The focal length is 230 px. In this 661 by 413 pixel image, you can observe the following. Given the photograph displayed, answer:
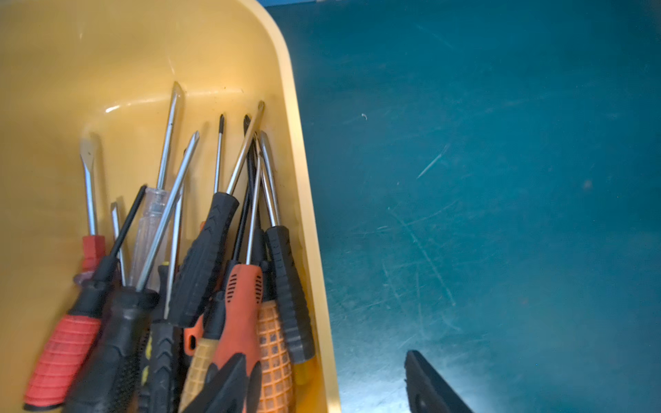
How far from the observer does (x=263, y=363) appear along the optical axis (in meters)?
0.112

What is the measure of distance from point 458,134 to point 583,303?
0.146 metres

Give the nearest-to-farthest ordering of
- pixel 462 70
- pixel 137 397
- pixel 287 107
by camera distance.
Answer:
pixel 287 107 → pixel 137 397 → pixel 462 70

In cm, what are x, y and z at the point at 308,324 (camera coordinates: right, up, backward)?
(-1.1, -5.7, -12.1)

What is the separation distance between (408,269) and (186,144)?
0.176m

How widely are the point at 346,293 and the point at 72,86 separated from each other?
0.210m

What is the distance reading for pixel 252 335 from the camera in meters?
0.111

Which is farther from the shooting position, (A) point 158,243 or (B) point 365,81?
(B) point 365,81

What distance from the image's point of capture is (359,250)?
164mm

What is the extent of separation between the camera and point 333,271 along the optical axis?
163mm

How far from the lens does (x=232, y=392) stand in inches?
2.98

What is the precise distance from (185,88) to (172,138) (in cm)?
3.3

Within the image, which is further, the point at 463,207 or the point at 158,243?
the point at 463,207

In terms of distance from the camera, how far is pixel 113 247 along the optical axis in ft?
0.462

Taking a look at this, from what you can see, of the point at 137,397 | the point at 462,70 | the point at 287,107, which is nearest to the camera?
the point at 287,107

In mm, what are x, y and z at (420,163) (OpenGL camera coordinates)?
(67, 31, -171)

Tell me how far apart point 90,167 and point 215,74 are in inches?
4.00

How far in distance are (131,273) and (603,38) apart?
14.89 inches

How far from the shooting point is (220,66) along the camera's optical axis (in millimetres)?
143

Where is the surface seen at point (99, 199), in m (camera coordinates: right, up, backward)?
(-0.155, 0.006, -0.156)

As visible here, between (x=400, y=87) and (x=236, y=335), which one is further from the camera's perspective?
(x=400, y=87)

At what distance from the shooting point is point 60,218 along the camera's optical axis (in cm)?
14.1

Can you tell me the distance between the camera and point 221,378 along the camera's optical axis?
3.01 inches
